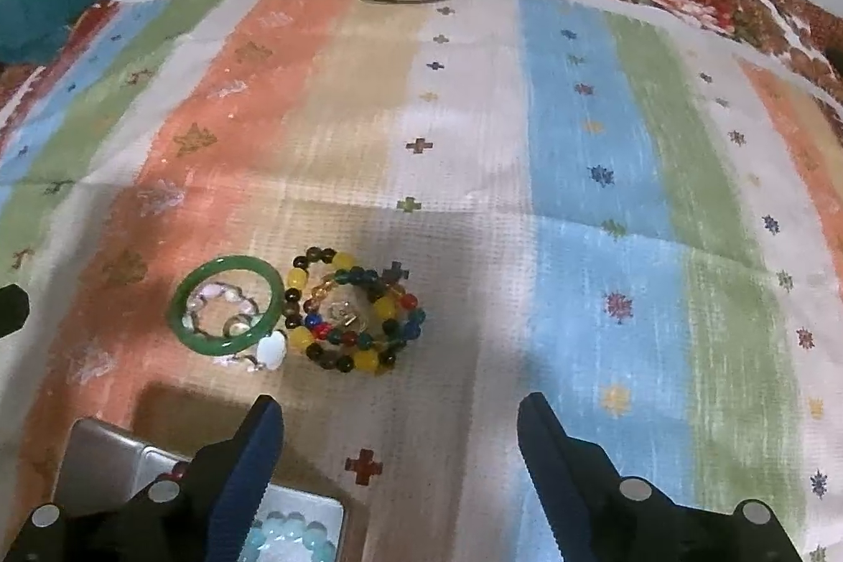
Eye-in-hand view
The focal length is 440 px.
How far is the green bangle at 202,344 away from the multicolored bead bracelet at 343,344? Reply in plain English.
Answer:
About 8.7 cm, straight-line.
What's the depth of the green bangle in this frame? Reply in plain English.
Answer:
It's about 24.5 cm away.
